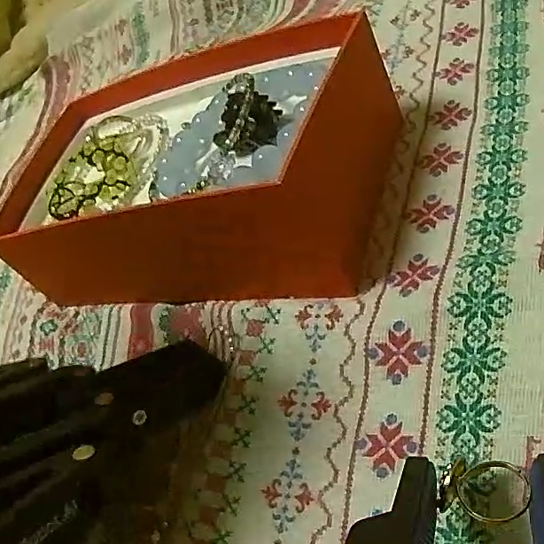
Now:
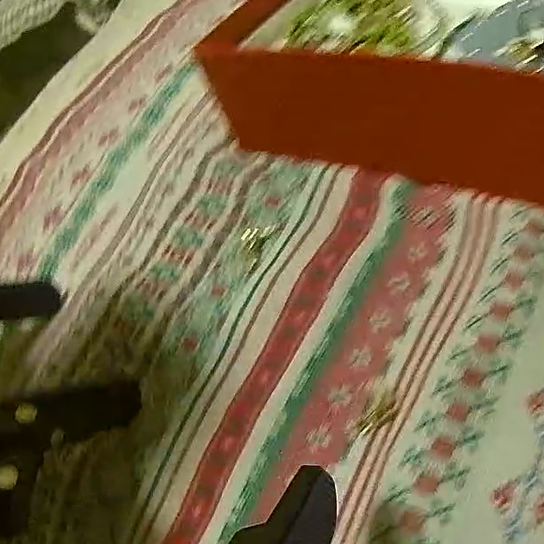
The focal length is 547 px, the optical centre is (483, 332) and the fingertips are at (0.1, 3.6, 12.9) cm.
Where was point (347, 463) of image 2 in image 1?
out of view
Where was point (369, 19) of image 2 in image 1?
[106, 164]
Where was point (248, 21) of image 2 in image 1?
[27, 194]
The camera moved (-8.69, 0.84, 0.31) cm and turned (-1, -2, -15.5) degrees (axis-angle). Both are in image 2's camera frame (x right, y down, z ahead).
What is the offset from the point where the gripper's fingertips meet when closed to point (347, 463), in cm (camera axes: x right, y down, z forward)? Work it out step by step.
Match in image 1: out of view, so can't triangulate
Depth by eye ≈ 15.1 cm
Right of the camera ≈ -3.9 cm
Down from the camera ≈ 3.8 cm
From the fingertips = (right, down, depth) − fingertips = (-3.9, 3.8, 15.1) − (0.1, 3.6, 12.9) = (-4.0, 0.2, 2.2) cm
Would the fingertips close on that exact spot? no
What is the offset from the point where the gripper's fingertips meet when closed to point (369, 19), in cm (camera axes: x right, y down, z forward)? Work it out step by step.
Match in image 1: (106, 164)
Lens distortion: too large to triangulate
Depth by eye ≈ 18.9 cm
Right of the camera ≈ -4.5 cm
Down from the camera ≈ -12.5 cm
From the fingertips = (right, down, depth) − fingertips = (-4.5, -12.5, 18.9) − (0.1, 3.6, 12.9) = (-4.6, -16.1, 6.0) cm
Would the fingertips close on that exact spot? no
